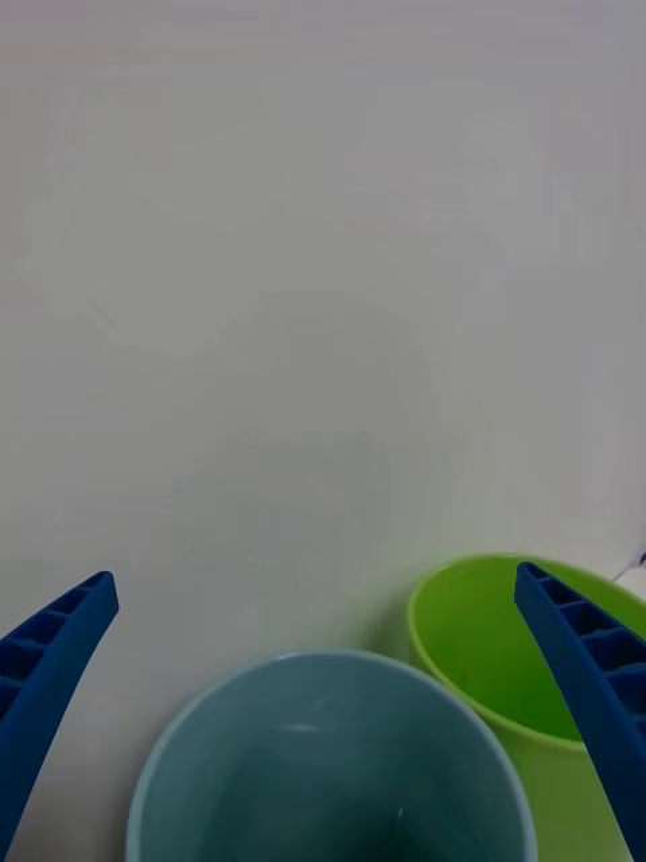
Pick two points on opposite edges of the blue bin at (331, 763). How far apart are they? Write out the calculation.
Physical span: about 16.4 cm
Edge pixels: (150, 756), (506, 756)
Span in pixels = 506 - 150 = 356 px
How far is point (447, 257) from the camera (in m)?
0.321
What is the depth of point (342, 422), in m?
0.300
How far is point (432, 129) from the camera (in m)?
0.287
